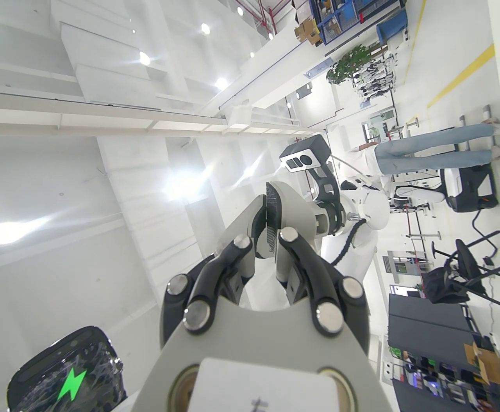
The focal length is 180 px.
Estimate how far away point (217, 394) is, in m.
0.04
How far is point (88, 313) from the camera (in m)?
3.72
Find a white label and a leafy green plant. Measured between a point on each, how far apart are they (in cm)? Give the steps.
White label: pixel (226, 385), depth ≈ 4.6 cm
Leafy green plant: pixel (354, 59), depth ≈ 447.0 cm
Difference across the image ≈ 417.5 cm
Depth difference = 447.0 - 4.6 = 442.4 cm
Straight-line distance = sqrt(difference across the image^2 + depth difference^2) = sqrt(417.5^2 + 442.4^2) = 608.3 cm
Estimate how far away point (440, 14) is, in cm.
219.9
